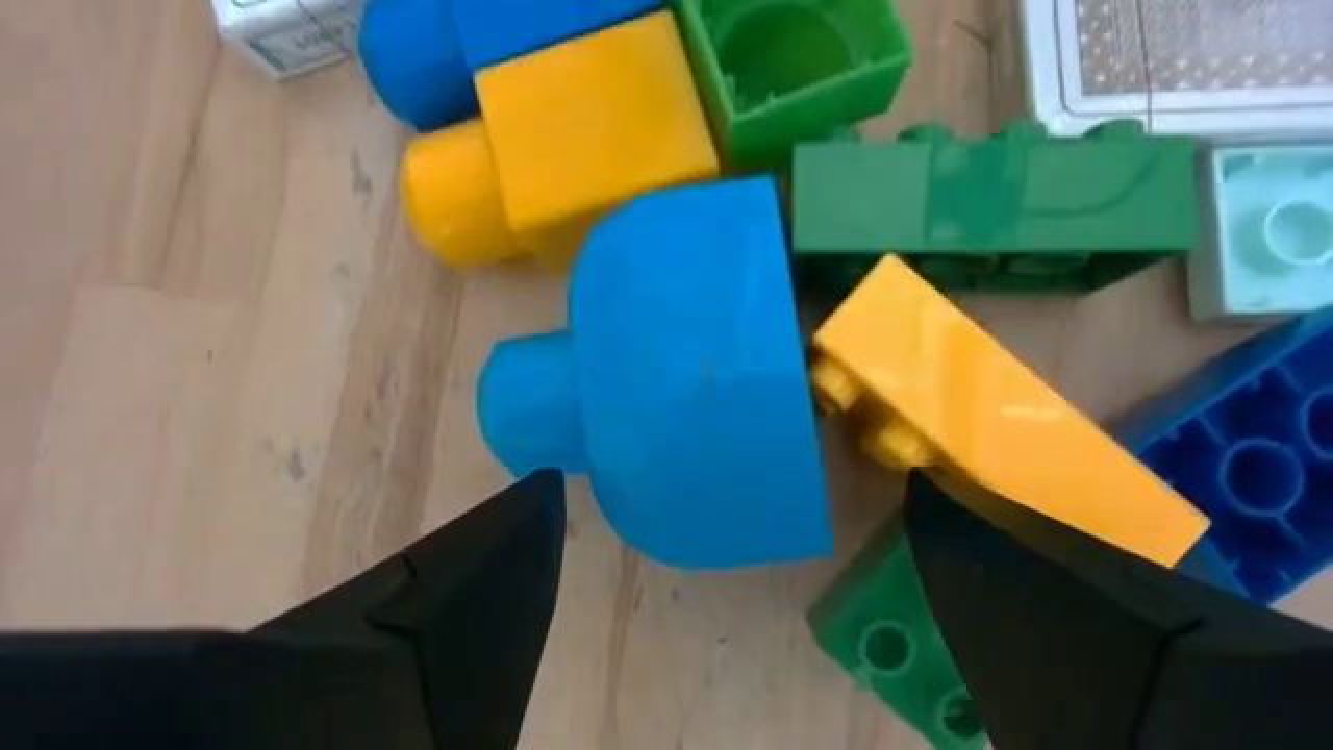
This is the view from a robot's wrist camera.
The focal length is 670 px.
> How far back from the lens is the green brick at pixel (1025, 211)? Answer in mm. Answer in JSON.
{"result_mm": 110}
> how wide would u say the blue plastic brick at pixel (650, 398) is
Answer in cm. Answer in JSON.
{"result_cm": 5.6}
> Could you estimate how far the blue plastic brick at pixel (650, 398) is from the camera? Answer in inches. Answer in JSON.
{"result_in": 4.3}
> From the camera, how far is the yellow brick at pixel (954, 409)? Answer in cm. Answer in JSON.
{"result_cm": 10.5}
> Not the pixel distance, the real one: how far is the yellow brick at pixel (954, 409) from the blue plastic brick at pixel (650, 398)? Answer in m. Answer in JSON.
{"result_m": 0.048}
